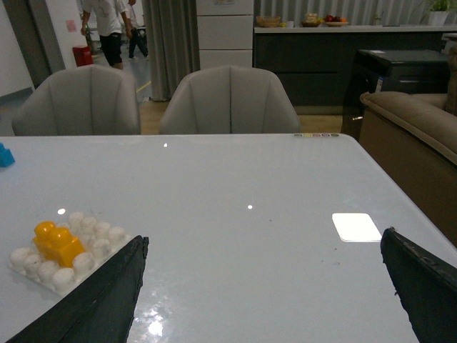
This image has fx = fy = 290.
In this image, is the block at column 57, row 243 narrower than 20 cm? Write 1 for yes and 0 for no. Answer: 1
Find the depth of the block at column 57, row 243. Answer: roughly 38.7 cm
